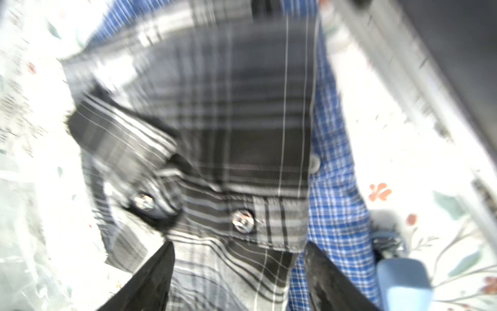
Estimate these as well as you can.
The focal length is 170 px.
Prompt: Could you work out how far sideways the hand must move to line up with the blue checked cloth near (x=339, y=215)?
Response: Right by 8 cm

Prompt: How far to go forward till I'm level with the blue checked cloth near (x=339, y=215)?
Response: 4 cm

